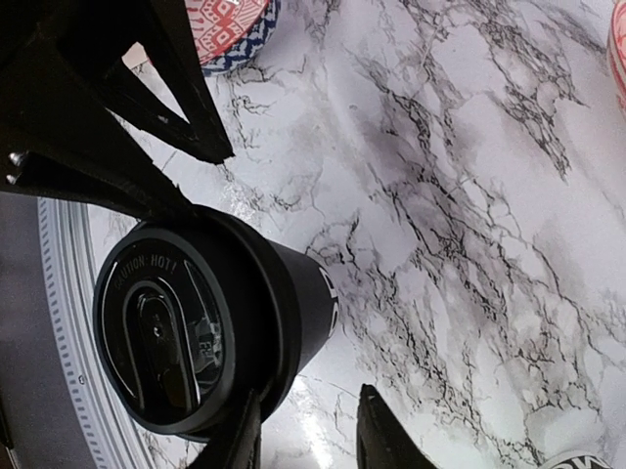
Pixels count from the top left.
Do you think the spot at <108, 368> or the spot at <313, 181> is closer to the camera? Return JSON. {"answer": "spot at <108, 368>"}
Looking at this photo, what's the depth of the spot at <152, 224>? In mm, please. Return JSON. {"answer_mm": 105}
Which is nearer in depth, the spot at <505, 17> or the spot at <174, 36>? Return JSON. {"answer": "spot at <174, 36>"}
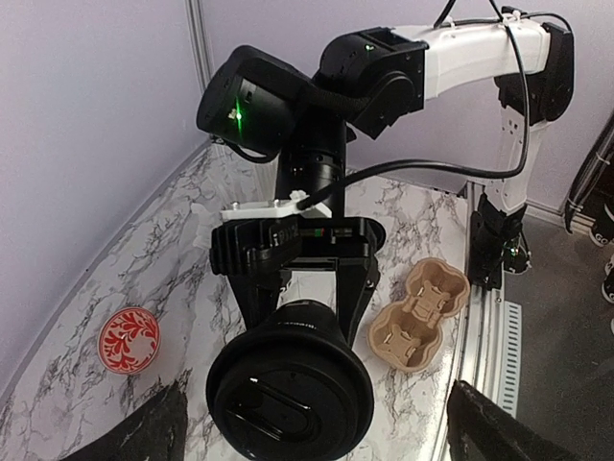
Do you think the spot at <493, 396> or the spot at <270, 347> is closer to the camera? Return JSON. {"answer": "spot at <270, 347>"}
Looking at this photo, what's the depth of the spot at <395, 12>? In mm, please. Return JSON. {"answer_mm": 542}
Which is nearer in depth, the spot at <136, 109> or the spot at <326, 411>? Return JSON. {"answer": "spot at <326, 411>"}
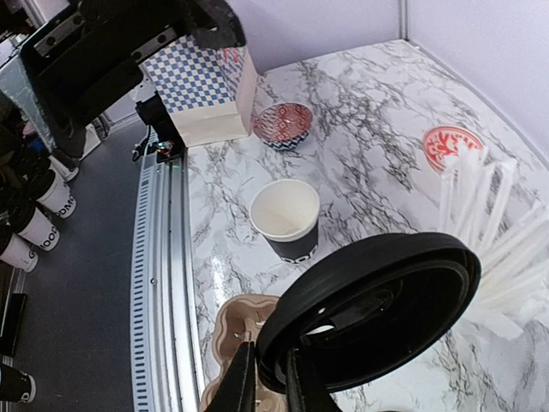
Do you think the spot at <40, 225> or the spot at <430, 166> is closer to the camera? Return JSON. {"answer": "spot at <430, 166>"}
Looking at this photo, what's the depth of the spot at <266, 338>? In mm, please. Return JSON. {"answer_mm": 86}
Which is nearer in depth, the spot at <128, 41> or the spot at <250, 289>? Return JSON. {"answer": "spot at <128, 41>"}
